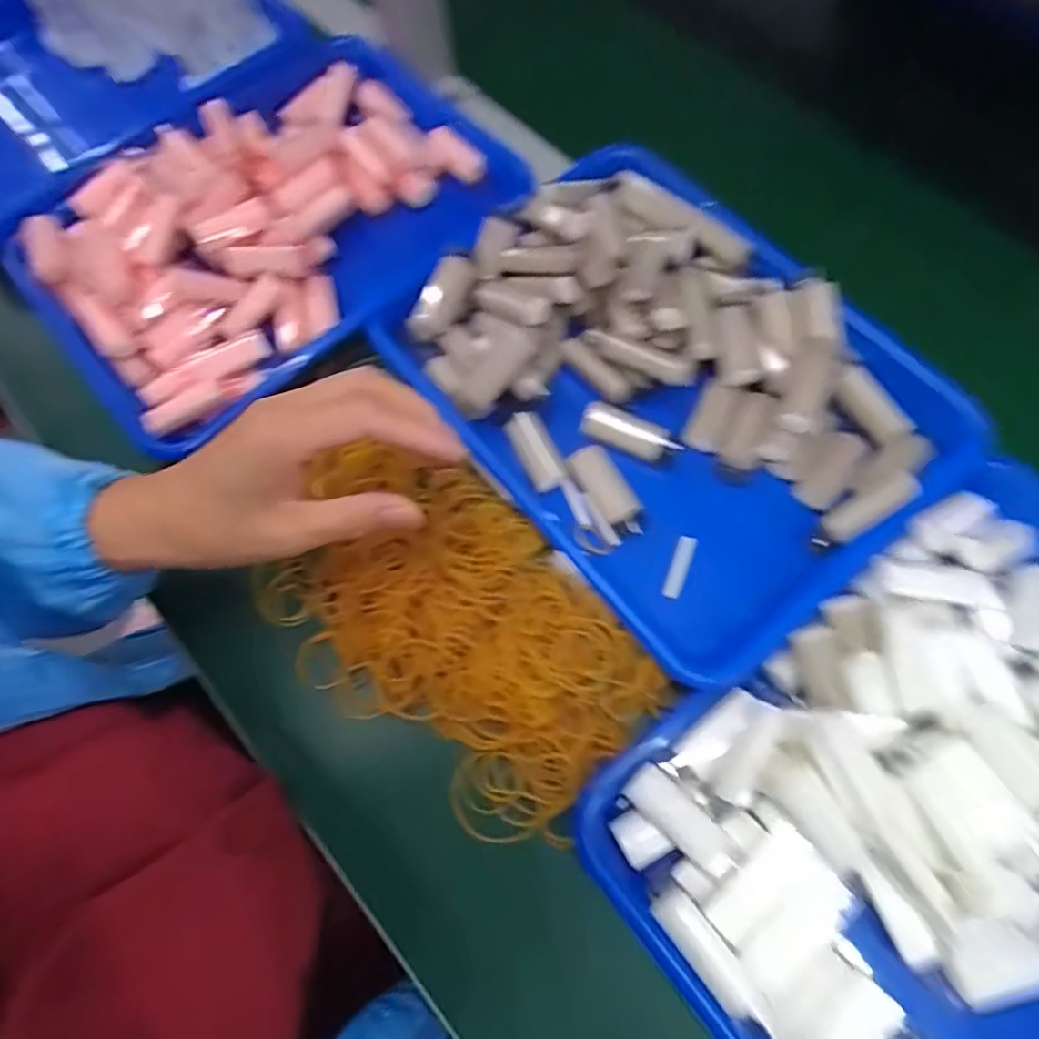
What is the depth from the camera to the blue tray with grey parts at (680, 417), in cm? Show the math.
Edge pixels: (486, 219), (827, 595)
Physical size across the line of sight ≈ 33.5 cm
Apparent size = √((827 - 486)² + (595 - 219)²) = 508 px
Focal length ≈ 600 px
Depth = focal length · physical size / apparent size = 600 · 33.5 / 508 = 39.6 cm
